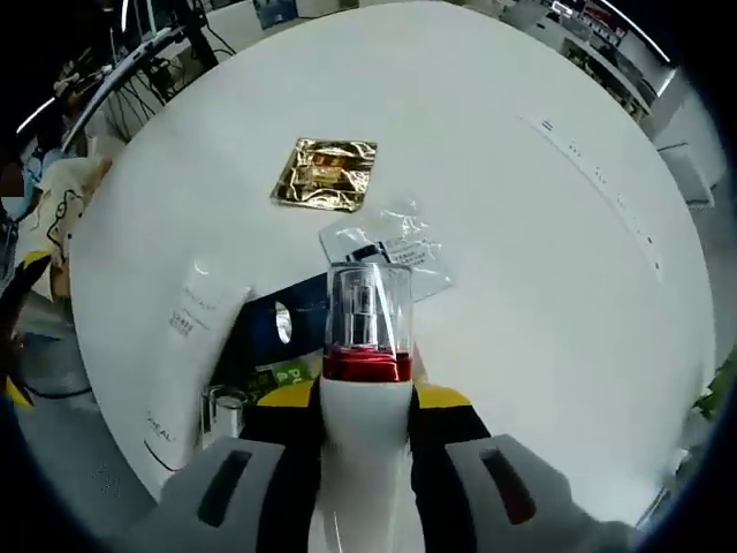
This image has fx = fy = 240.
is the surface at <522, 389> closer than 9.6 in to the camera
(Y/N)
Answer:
Y.
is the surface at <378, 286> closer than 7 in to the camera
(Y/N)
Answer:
Y.
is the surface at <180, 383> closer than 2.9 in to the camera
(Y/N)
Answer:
N.
